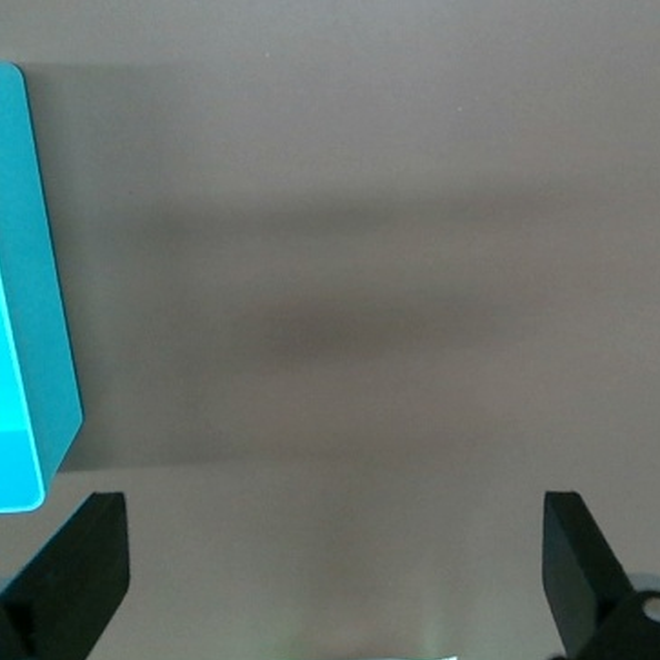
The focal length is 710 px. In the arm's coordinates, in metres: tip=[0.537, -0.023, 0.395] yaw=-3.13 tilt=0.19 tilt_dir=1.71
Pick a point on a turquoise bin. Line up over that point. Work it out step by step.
Turquoise bin: at (22, 248)
Where the gripper would land: (354, 174)
Error right in the picture ~ -0.236 m
Error up in the picture ~ -0.035 m
Picture right, in the arm's axes = (cos(yaw), sin(yaw)) = (cos(-3.13), sin(-3.13)) = (-1.000, -0.012)
Picture up, in the arm's axes = (-sin(yaw), cos(yaw)) = (0.012, -1.000)
Move = error right * picture right + error up * picture up = -0.236 * (-1.000, -0.012) + (-0.035) * (0.012, -1.000) = (0.236, 0.038) m
New position = tip + move = (0.537, -0.023) + (0.236, 0.038) = (0.773, 0.015) m
Length of the move = sqrt(0.236**2 + 0.038**2) = 0.239 m
Already lined up (within 0.02 m)? 0.239 >= 0.02, so no
